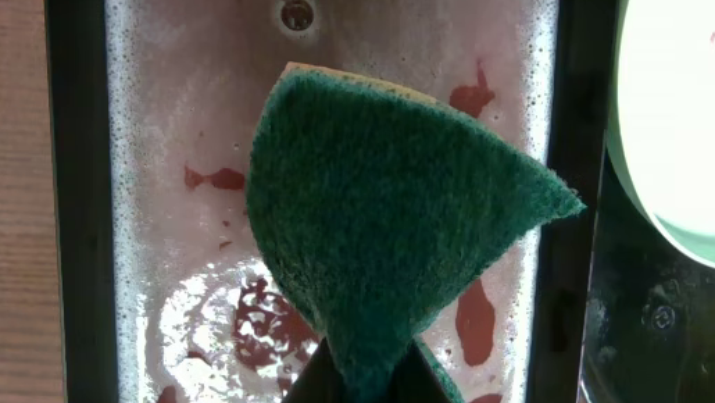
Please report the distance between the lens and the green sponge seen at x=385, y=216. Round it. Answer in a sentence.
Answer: That's 3 inches.
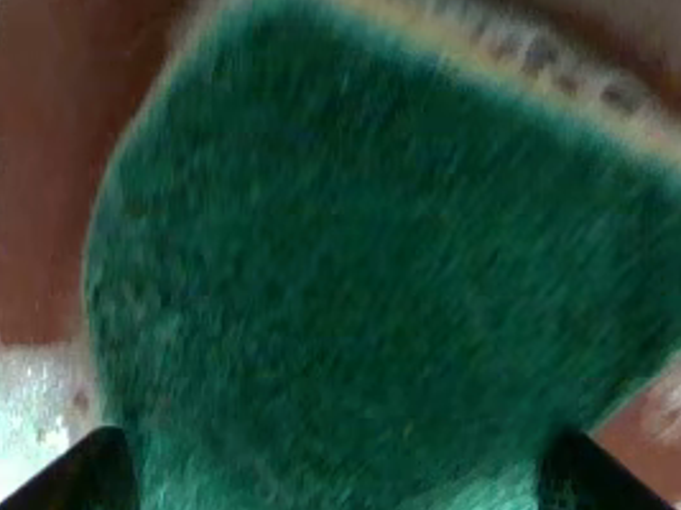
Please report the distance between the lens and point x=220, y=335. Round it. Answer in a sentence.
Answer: That's 4 inches.
